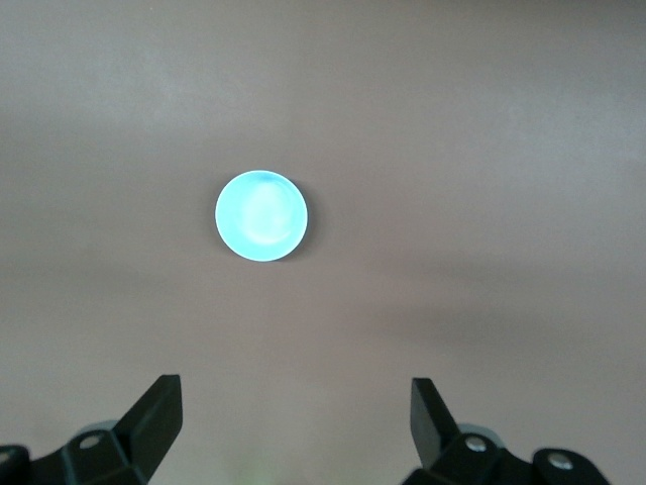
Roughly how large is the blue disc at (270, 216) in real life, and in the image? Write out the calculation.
Actual span: about 12.3 cm
Edge pixels: (215, 216), (307, 216)
Apparent span = 307 - 215 = 92 px
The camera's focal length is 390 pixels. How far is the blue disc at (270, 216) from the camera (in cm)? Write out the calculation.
Distance from the camera = focal length * actual span / apparent span = 390 * 12.3 / 92 = 52.1 cm
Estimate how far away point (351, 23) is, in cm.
49.8
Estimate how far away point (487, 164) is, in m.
0.537
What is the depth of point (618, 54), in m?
0.507
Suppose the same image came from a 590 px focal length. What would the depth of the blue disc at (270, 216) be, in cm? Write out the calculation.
Distance from the camera = focal length * actual span / apparent span = 590 * 12.3 / 92 = 78.9 cm
